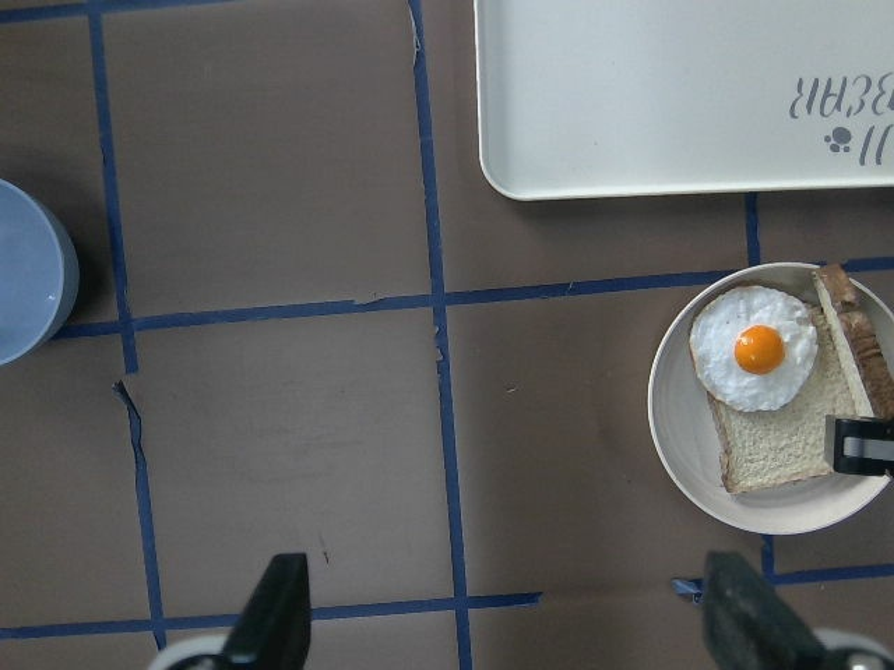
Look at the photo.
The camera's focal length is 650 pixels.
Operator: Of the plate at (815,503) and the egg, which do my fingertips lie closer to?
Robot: the egg
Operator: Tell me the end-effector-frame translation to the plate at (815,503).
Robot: 10.1 inches to the right / 4.0 inches down / 12.4 inches forward
